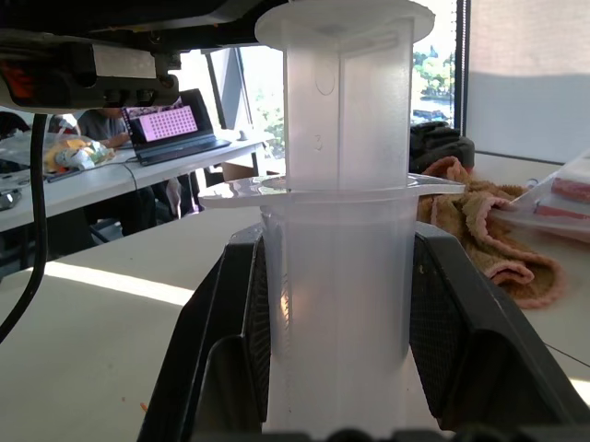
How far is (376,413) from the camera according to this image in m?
0.087

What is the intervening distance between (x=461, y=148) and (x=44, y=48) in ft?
1.932

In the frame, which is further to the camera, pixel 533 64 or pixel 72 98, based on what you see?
pixel 533 64

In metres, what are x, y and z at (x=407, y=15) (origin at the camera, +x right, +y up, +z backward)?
(0.023, 0.041, -0.071)

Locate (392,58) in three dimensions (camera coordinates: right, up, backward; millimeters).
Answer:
(20, 33, -73)

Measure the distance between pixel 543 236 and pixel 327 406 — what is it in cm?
39.3

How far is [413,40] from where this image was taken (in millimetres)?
75

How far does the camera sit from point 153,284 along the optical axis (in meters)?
0.421

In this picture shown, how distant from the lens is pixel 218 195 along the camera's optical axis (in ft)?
0.263

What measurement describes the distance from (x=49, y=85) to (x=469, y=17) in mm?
987

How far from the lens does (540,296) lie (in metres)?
0.301

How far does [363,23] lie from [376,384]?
0.257ft

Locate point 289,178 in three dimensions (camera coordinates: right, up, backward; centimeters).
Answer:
(0.0, 0.9, -7.9)

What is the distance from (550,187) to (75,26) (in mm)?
425

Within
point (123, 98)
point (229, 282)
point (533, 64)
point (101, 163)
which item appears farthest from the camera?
point (101, 163)

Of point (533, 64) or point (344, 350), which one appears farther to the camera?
point (533, 64)

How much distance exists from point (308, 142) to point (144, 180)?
1105mm

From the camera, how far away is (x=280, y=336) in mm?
85

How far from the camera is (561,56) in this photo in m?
0.703

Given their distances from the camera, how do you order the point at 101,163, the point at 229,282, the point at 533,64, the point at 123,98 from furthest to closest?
the point at 101,163 → the point at 533,64 → the point at 123,98 → the point at 229,282

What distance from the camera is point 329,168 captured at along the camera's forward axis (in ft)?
0.252

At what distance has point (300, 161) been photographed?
7.7 centimetres

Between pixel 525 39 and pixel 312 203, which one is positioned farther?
pixel 525 39
